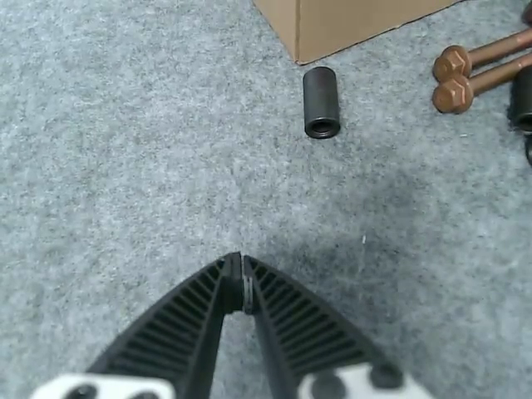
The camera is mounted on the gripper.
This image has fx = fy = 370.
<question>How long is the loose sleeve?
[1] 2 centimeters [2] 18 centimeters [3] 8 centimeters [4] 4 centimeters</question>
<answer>4</answer>
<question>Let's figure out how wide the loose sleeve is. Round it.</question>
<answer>2 centimeters</answer>
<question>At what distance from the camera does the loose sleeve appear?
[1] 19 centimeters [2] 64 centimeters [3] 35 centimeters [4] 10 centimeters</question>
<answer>1</answer>
